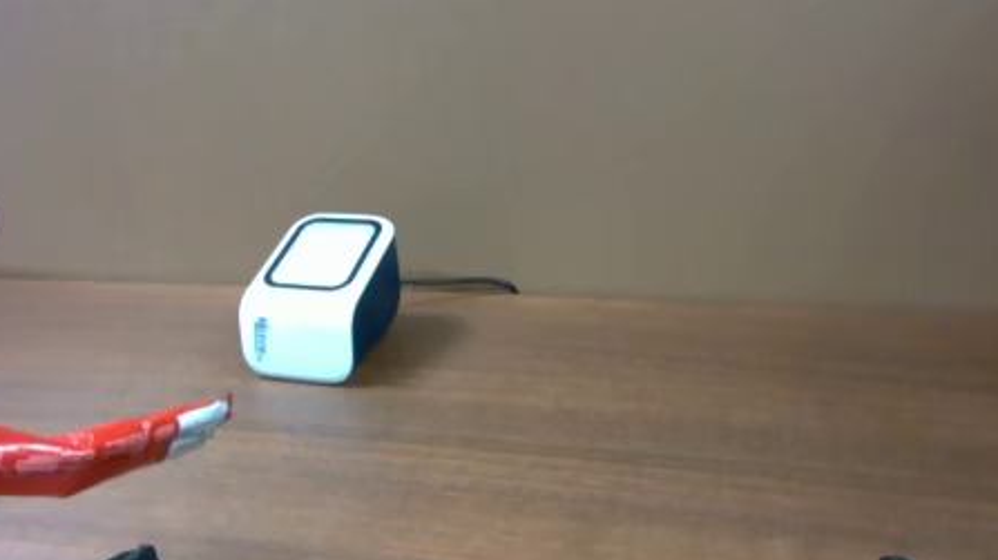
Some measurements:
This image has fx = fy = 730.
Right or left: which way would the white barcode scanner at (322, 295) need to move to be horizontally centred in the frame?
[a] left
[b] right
[b] right
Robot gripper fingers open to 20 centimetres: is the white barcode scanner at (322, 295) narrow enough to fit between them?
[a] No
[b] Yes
[b] Yes
